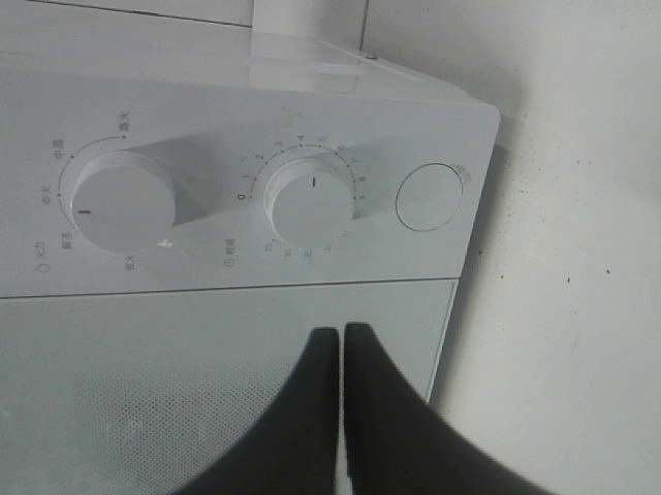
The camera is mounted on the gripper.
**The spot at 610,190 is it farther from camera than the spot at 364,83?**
no

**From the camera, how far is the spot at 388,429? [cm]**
7.5 cm

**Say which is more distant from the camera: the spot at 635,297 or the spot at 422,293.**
the spot at 422,293

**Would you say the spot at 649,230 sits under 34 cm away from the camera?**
yes

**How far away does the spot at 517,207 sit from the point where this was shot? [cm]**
25.6 cm

